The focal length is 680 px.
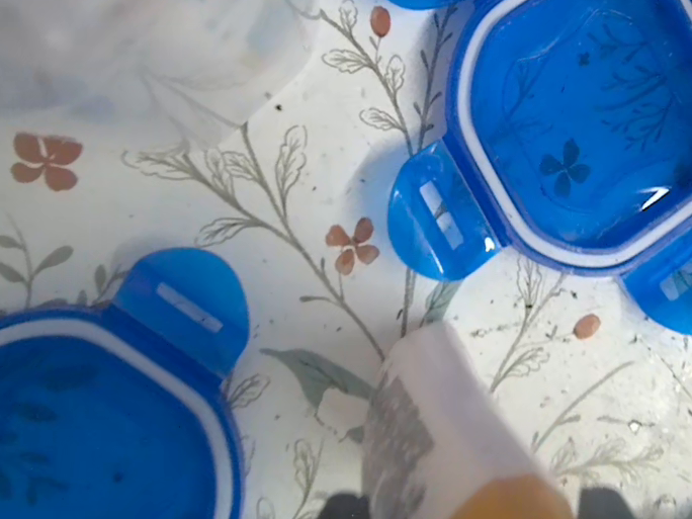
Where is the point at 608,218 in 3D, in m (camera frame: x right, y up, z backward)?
(0.071, 0.010, -0.174)

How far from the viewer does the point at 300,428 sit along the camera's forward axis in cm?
18.8

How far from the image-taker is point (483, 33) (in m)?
0.168

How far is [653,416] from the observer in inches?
7.16

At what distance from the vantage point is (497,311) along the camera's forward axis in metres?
0.182

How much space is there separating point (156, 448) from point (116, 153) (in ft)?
0.225

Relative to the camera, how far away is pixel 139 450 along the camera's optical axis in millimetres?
188

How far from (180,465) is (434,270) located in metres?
0.074

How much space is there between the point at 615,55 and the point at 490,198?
51 millimetres

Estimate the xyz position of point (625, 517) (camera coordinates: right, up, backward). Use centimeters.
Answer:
(3.5, -3.0, -8.4)

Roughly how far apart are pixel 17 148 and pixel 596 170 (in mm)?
145

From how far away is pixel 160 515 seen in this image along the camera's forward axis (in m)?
0.188

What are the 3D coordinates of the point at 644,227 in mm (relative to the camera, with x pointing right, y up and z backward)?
(80, 7, -173)

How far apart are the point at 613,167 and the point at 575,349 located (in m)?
0.047

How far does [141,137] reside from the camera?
183 millimetres

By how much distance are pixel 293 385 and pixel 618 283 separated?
89 millimetres

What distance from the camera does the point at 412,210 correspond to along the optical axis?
175 millimetres

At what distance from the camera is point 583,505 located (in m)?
0.088
